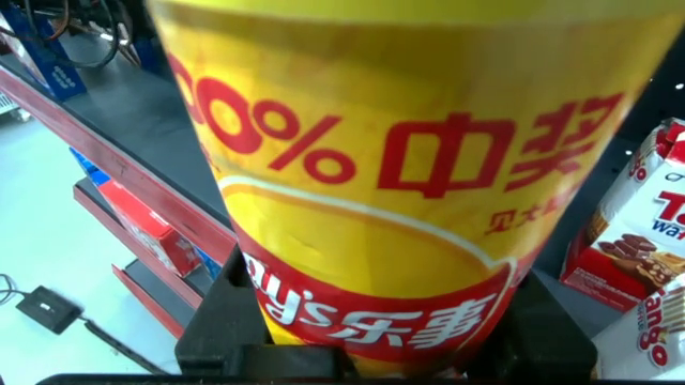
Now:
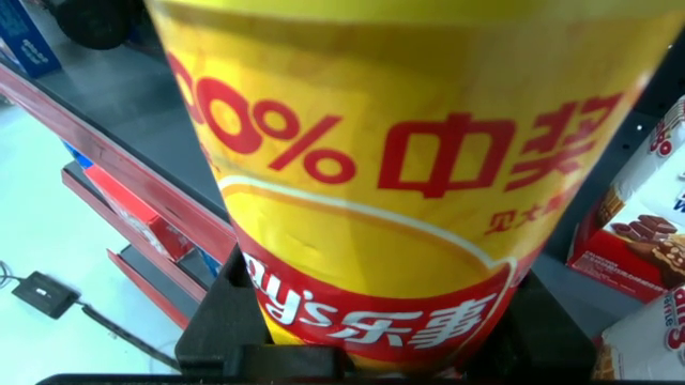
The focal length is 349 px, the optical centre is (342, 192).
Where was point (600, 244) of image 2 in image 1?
[589, 261]
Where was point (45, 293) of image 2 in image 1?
[49, 308]
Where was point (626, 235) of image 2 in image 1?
[612, 253]
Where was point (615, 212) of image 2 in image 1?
[601, 231]
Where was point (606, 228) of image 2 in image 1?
[593, 246]
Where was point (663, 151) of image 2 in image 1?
[639, 176]
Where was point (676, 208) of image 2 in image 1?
[655, 227]
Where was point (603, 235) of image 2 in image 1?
[591, 253]
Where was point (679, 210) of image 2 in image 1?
[657, 229]
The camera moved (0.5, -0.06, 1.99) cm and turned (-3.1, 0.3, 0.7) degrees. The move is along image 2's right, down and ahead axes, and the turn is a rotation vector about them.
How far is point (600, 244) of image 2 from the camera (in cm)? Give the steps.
Match in image 1: (589, 261)
Lens distortion: small
Without the rotation = (589, 261) rotated by (3.1, -0.3, -0.7) degrees = (585, 238)
Shift in x = 585 - 600 = -15 px
Pixels from centre = 585 - 342 = 243 px
Depth = (focal length * move right - pixels from centre * move ahead) / shift = (349 * 0.5 - 243 * 1.99) / (-15) = (174.5 - 483.57) / (-15) = -309.07 / (-15) = 20.6 cm
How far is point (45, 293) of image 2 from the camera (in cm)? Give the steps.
Match in image 1: (49, 308)
Lens distortion: small
Without the rotation = (49, 308) rotated by (3.1, -0.3, -0.7) degrees = (52, 291)
Shift in x = 52 - 45 = 7 px, too small to triangulate
Estimated depth ≈ 110.8 cm
